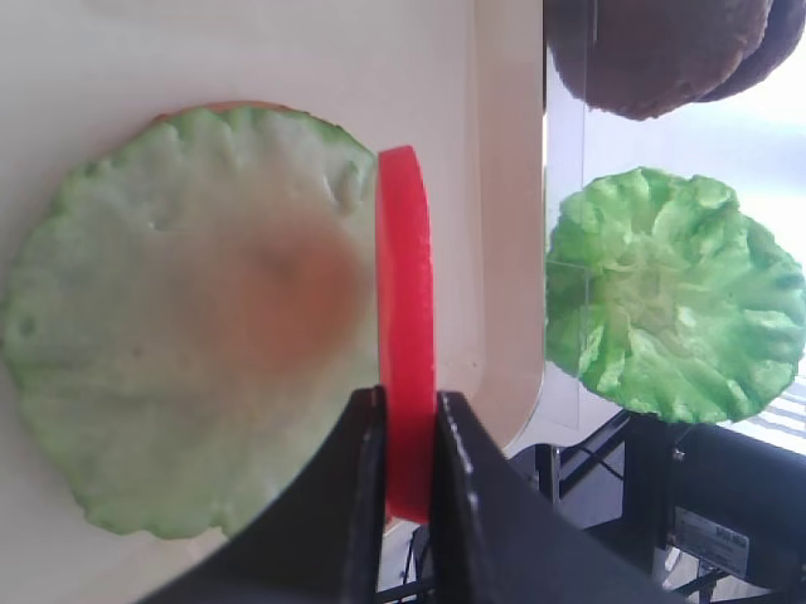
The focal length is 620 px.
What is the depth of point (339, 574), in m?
0.062
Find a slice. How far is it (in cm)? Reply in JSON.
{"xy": [406, 302], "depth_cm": 9.6}
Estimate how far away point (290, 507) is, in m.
0.077
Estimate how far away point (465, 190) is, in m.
0.241
